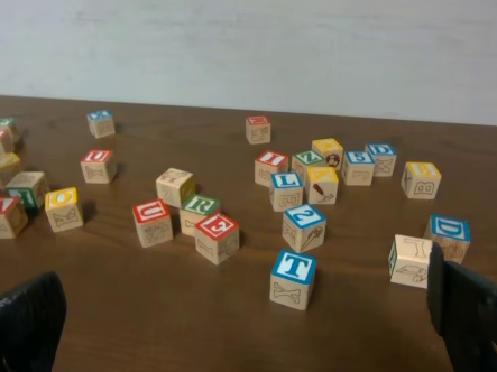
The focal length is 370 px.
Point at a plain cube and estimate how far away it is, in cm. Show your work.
Location: (410, 250)
Opposite edges: (406, 283), (413, 238)
Apparent span = √((413 - 406)² + (283 - 238)²) = 46 px
True span ≈ 3.8 cm
Distance = focal length · true span / apparent span = 370 · 3.8 / 46 = 30.6 cm
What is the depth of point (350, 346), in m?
0.260
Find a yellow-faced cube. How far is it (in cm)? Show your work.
Location: (420, 176)
Opposite edges: (421, 163), (421, 198)
Apparent span = 198 - 163 = 35 px
True span ≈ 4.0 cm
Distance = focal length · true span / apparent span = 370 · 4.0 / 35 = 42.3 cm
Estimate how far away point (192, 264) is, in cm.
32.9
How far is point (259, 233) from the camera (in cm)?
36.3
